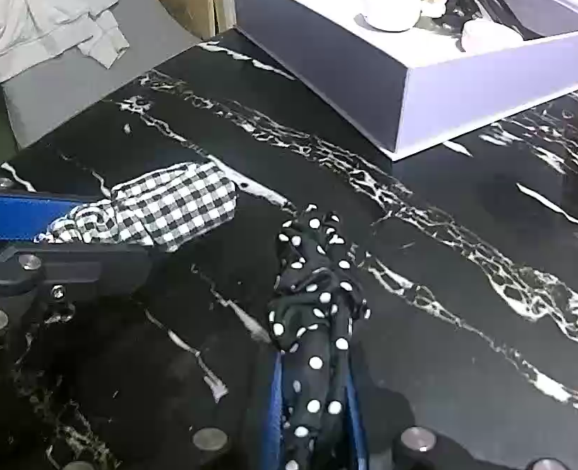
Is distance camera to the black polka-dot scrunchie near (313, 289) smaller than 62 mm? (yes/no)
No

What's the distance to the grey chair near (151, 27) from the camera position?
Around 865 mm

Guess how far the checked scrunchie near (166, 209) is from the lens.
Around 152 mm

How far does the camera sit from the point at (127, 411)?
Around 152 mm

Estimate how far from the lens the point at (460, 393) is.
Around 149 mm

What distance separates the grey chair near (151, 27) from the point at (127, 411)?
Around 926 mm

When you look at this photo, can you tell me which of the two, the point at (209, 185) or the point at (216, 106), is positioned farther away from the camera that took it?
The point at (216, 106)

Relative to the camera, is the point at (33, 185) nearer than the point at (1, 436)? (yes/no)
No

